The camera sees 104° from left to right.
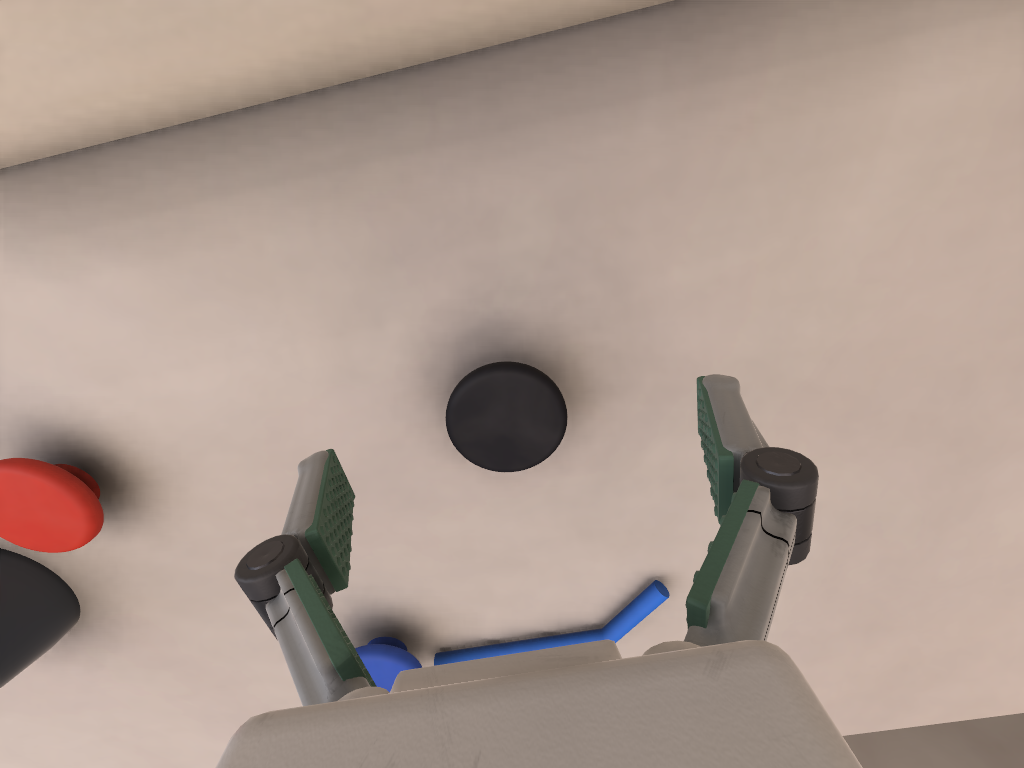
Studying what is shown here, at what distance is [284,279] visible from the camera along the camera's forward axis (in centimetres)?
17.9

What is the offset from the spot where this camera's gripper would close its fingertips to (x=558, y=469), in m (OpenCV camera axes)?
(0.025, 0.026, 0.067)

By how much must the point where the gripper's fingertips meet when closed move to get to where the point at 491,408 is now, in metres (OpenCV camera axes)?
(-0.010, -0.011, 0.020)

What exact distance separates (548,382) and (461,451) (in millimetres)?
52

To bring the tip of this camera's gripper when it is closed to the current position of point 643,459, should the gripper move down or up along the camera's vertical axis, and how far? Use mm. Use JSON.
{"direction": "down", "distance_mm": 20}

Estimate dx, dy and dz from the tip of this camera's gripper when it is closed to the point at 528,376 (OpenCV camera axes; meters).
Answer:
(0.006, -0.025, 0.015)

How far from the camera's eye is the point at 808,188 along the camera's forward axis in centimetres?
16.8

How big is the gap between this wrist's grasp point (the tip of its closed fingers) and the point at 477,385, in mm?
31

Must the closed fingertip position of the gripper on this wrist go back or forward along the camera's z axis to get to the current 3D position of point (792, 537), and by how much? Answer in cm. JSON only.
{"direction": "back", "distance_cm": 6.7}

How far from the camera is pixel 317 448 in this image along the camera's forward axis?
21.5 centimetres

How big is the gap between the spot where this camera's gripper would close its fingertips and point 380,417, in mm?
87

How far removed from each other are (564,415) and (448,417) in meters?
0.052

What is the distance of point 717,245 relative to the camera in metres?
0.176

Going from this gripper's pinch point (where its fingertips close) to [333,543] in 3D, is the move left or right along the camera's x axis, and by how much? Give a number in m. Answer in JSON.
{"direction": "left", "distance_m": 0.056}

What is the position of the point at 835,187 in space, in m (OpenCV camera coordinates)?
(0.136, -0.082, 0.168)

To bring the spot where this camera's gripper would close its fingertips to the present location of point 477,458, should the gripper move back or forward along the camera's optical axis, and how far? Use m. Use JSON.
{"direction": "forward", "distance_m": 0.031}

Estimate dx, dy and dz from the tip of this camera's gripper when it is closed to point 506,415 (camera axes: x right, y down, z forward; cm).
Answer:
(-0.4, -0.8, 2.2)

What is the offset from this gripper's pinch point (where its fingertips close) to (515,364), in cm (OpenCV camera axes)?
(0.0, -3.0, 1.6)

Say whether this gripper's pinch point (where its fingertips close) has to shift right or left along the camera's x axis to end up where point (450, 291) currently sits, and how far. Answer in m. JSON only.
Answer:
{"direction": "left", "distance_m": 0.029}

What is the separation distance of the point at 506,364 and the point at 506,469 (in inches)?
2.06
